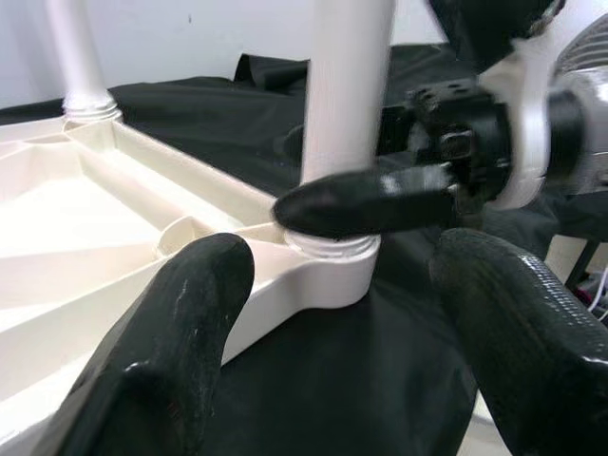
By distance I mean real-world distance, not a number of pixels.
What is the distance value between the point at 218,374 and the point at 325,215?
0.307 ft

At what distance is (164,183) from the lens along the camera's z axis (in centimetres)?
30.9

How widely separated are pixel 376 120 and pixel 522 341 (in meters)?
0.139

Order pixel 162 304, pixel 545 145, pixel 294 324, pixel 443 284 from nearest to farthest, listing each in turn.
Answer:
pixel 162 304, pixel 443 284, pixel 545 145, pixel 294 324

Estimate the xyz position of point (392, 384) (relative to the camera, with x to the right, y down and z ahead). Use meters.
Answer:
(0.038, 0.072, 0.178)

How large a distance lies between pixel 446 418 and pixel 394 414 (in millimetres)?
24

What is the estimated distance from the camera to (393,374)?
0.182 m

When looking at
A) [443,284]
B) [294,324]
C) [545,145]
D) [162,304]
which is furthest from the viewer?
[294,324]

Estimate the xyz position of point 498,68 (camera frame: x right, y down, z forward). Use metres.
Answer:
(0.076, -0.064, 0.156)

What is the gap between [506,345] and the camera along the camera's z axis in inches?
2.66

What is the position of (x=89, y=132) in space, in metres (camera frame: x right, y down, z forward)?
(-0.205, -0.088, 0.355)

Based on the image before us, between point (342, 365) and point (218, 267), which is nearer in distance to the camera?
point (218, 267)

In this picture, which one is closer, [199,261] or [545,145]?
[199,261]

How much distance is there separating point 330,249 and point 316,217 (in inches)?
1.61

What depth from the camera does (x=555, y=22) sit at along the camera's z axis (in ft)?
0.453

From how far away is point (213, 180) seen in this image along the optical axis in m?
0.273

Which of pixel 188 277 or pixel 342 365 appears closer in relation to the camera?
pixel 188 277

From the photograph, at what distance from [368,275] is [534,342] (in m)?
0.159

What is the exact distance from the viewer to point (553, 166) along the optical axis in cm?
16.3

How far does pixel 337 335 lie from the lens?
198mm

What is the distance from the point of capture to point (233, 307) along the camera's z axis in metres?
0.088

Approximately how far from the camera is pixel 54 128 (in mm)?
355

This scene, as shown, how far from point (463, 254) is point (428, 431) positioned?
0.371 feet
